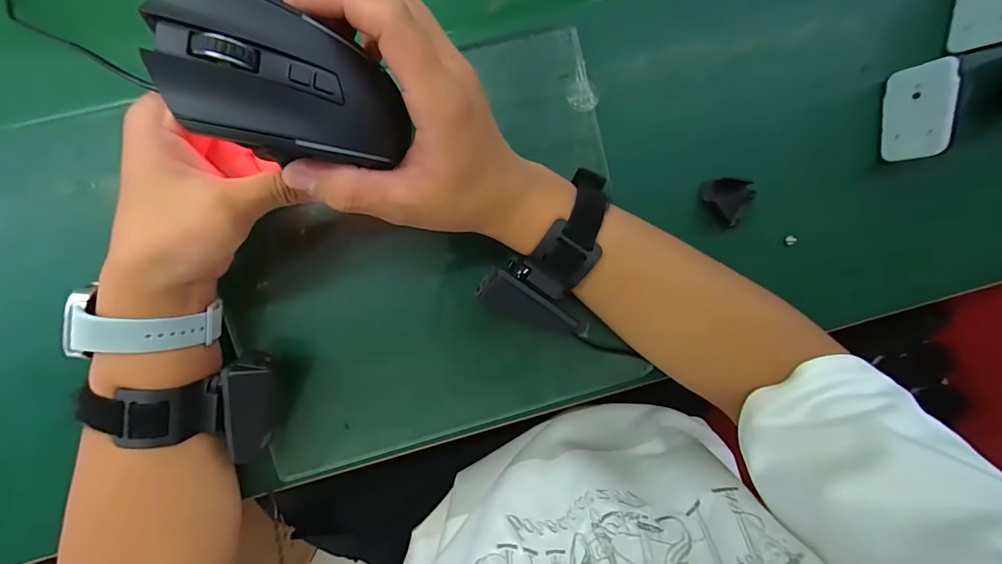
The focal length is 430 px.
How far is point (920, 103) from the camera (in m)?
0.320
